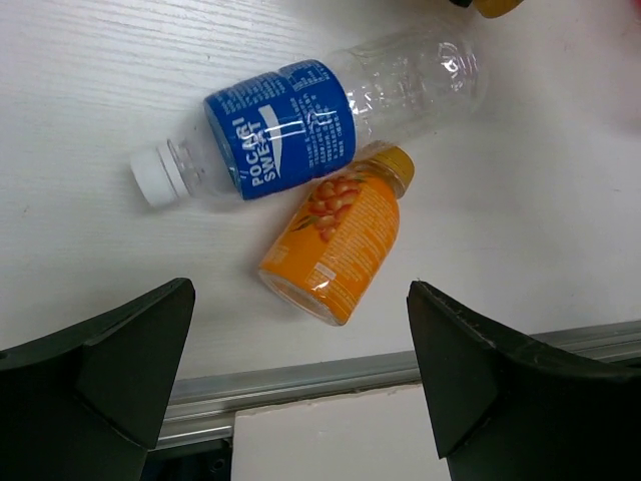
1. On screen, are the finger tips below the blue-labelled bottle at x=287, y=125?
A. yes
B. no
A
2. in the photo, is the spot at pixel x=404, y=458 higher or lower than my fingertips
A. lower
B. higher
A
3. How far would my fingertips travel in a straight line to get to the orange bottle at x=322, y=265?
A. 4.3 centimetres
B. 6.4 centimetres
B
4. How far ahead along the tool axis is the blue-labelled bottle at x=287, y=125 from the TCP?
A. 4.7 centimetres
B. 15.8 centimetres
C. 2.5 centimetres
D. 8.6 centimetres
D
